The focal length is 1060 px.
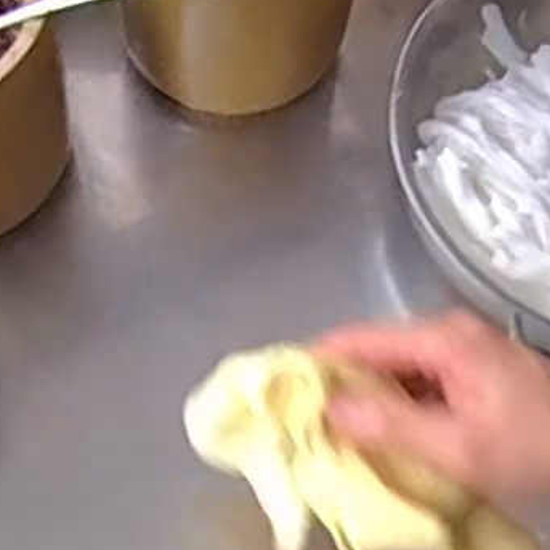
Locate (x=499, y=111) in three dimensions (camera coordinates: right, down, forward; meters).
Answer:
(0.138, -0.100, 0.648)

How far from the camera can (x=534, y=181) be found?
0.621 metres

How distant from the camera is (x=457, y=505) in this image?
1.413 ft

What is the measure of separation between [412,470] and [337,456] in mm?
33

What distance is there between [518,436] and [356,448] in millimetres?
64

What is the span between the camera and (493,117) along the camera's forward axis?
64.5 cm

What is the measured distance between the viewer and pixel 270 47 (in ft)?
2.208

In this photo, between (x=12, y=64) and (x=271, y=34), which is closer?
(x=12, y=64)

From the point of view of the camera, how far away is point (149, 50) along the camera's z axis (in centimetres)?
68.6

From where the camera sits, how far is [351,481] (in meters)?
0.423

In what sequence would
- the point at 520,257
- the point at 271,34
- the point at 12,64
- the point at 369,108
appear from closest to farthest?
1. the point at 12,64
2. the point at 520,257
3. the point at 271,34
4. the point at 369,108

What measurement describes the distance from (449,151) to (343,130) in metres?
0.356

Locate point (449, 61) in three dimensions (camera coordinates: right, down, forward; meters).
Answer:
(0.127, -0.154, 0.758)

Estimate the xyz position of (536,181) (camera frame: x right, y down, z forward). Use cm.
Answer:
(15.3, -5.5, 62.1)

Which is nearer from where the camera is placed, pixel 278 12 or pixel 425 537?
pixel 425 537

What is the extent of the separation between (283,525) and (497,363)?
14.5 cm

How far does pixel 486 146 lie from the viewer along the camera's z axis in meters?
0.627

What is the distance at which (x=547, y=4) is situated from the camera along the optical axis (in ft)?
2.529

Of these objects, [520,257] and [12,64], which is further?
[520,257]

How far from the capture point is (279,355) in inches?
16.97

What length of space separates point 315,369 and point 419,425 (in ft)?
0.150

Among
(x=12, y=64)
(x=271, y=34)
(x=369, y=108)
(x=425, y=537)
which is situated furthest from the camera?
(x=369, y=108)
